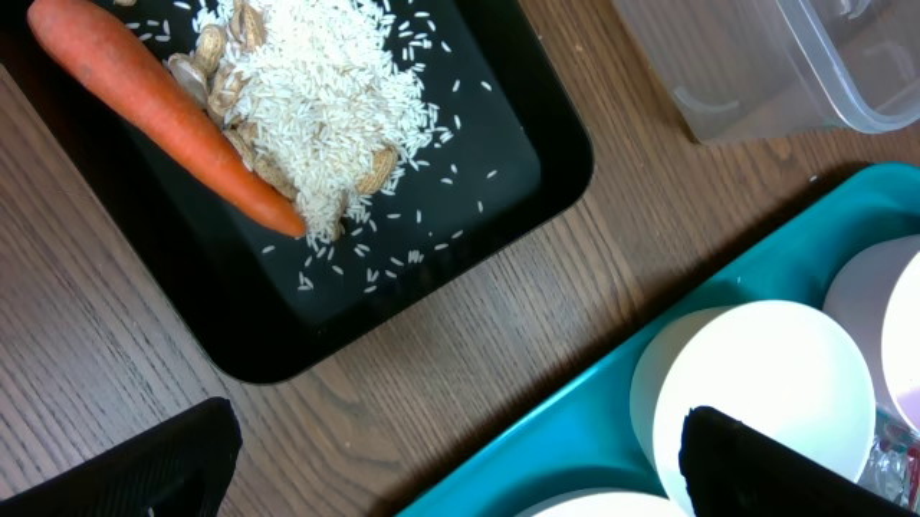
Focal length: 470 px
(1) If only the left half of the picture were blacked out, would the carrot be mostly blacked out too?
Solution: yes
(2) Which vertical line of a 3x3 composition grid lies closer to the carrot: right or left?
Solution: left
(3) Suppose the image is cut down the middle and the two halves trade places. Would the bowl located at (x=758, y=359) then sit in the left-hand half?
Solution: yes
